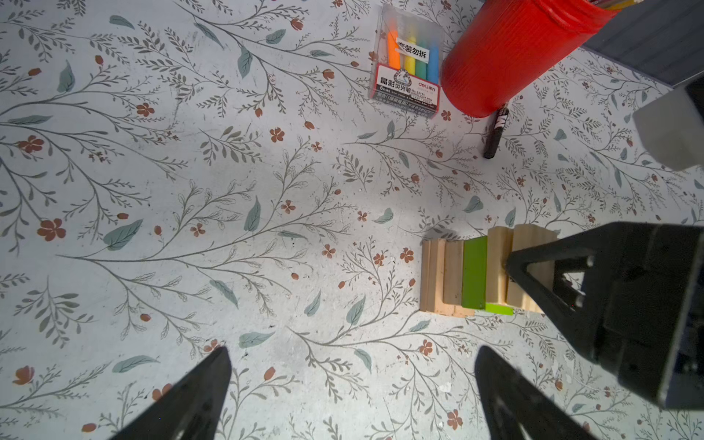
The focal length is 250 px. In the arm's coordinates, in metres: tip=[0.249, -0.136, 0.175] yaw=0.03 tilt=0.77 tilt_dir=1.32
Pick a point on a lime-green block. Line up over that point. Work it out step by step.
Lime-green block: at (474, 272)
Spot straight below the gripper: (307, 320)
Gap right in the image: about 0.140 m
Gap up in the image: about 0.040 m
Image right, in the arm's axes = (cos(yaw), sin(yaw)) = (cos(0.03), sin(0.03)) = (1.000, 0.030)
Image up, in the arm's axes = (-sin(yaw), cos(yaw)) = (-0.030, 1.000)
Move = gap right * image right + gap up * image up = 0.140 * (1.000, 0.030) + 0.040 * (-0.030, 1.000) = (0.139, 0.044) m
Goal = tip + move = (0.249, -0.136) + (0.139, 0.044) = (0.388, -0.092) m
Distance to move = sqrt(0.139^2 + 0.044^2) = 0.146 m
Already lined up (within 0.02 m)? 0.146 >= 0.02, so no
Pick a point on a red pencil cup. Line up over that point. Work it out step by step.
Red pencil cup: at (506, 57)
Spot straight below the gripper: (307, 320)
Gap right in the image: about 0.204 m
Gap up in the image: about 0.265 m
Image right, in the arm's axes = (cos(yaw), sin(yaw)) = (cos(0.03), sin(0.03)) = (1.000, 0.030)
Image up, in the arm's axes = (-sin(yaw), cos(yaw)) = (-0.030, 1.000)
Move = gap right * image right + gap up * image up = 0.204 * (1.000, 0.030) + 0.265 * (-0.030, 1.000) = (0.196, 0.271) m
Goal = tip + move = (0.249, -0.136) + (0.196, 0.271) = (0.445, 0.135) m
Distance to move = sqrt(0.196^2 + 0.271^2) = 0.334 m
Already lined up (within 0.02 m)? 0.334 >= 0.02, so no
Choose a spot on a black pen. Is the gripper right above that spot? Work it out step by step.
Black pen: at (495, 133)
Spot straight below the gripper: (307, 320)
Gap right in the image: about 0.253 m
Gap up in the image: about 0.228 m
Image right, in the arm's axes = (cos(yaw), sin(yaw)) = (cos(0.03), sin(0.03)) = (1.000, 0.030)
Image up, in the arm's axes = (-sin(yaw), cos(yaw)) = (-0.030, 1.000)
Move = gap right * image right + gap up * image up = 0.253 * (1.000, 0.030) + 0.228 * (-0.030, 1.000) = (0.246, 0.236) m
Goal = tip + move = (0.249, -0.136) + (0.246, 0.236) = (0.495, 0.100) m
Distance to move = sqrt(0.246^2 + 0.236^2) = 0.341 m
Lined up (within 0.02 m)? 0.341 >= 0.02, so no
